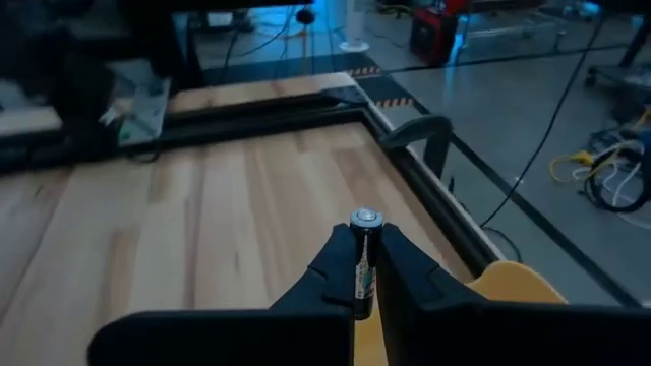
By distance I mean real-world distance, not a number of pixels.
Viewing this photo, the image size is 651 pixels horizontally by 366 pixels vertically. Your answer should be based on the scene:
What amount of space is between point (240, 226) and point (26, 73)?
25.9cm

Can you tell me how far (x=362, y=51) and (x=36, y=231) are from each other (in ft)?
10.57

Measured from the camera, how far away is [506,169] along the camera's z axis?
181.3 cm

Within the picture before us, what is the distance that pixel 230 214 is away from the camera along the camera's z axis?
353 mm

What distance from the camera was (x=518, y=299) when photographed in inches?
9.33

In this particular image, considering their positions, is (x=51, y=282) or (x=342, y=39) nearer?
(x=51, y=282)

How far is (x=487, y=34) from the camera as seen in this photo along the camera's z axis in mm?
3150

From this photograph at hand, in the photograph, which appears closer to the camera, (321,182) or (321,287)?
(321,287)

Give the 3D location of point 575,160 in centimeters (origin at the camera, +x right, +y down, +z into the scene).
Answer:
(140.7, -14.4, 186.5)

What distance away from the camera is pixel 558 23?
3426 mm

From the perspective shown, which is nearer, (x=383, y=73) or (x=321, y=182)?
(x=321, y=182)

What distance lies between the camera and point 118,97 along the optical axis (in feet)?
1.66

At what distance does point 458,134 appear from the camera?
208.6 centimetres

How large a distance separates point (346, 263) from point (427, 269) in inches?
0.72

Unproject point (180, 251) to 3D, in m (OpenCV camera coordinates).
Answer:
(-0.140, 0.063, 0.315)

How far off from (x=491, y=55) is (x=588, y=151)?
163.4 centimetres

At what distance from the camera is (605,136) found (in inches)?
77.23

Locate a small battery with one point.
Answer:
[363, 253]
